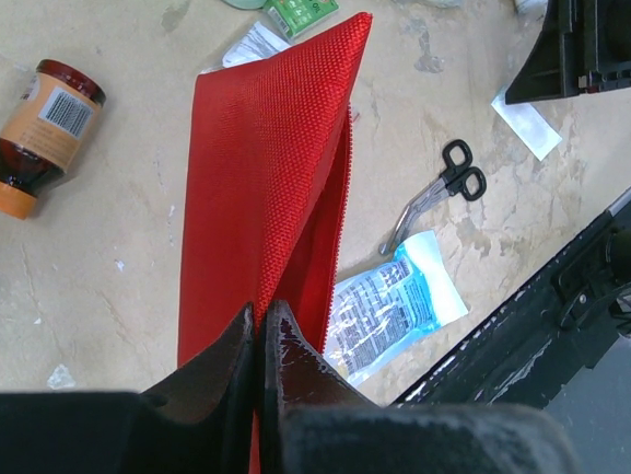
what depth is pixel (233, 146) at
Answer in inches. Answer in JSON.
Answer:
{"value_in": 6.1}
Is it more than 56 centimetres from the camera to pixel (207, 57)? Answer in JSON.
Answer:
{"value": false}
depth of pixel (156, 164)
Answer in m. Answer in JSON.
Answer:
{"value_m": 0.344}
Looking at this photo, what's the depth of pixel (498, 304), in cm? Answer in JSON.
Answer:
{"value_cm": 48.2}
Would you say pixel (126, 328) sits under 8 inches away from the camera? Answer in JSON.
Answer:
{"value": false}
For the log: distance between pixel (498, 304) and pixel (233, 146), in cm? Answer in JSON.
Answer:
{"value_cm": 40.2}
